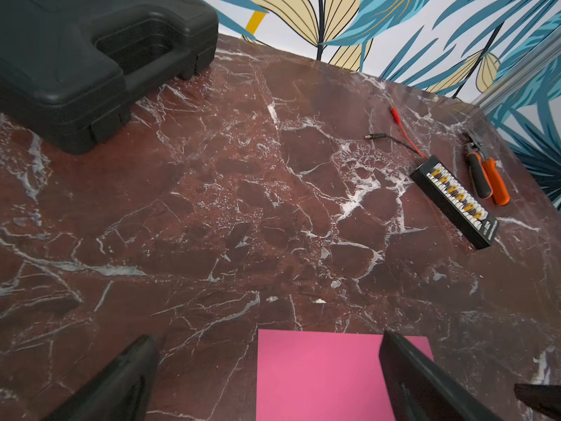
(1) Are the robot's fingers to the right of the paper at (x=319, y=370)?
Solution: no
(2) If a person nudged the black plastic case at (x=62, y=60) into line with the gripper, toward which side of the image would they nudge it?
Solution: right
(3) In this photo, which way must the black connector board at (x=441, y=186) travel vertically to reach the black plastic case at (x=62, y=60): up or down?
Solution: up
